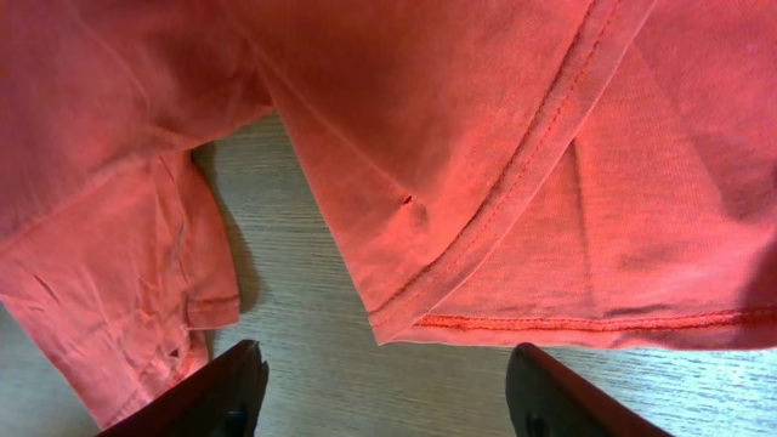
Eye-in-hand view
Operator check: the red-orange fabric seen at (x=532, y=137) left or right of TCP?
Right.
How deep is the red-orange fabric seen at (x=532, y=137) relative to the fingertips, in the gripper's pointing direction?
2.8 inches.
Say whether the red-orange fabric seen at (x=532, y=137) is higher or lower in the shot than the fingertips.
Higher.
